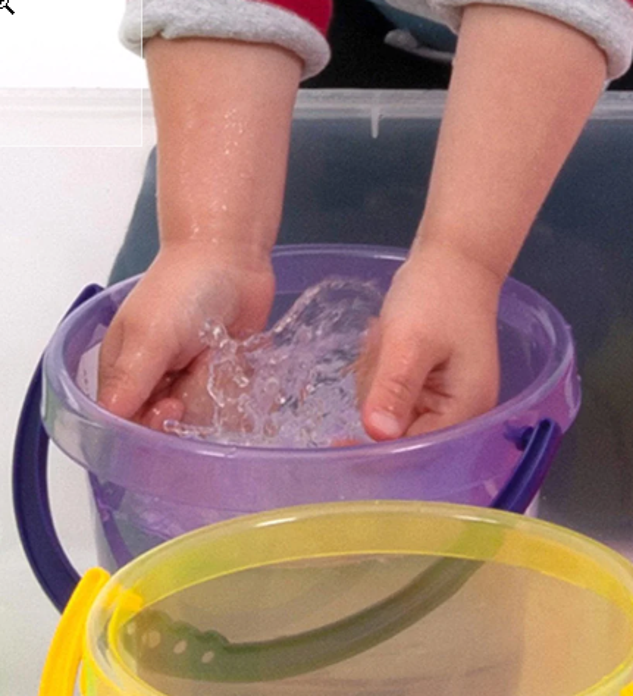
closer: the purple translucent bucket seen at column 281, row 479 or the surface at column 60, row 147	purple translucent bucket seen at column 281, row 479
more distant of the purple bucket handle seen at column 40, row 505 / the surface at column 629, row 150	surface at column 629, row 150
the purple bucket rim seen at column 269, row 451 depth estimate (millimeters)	573
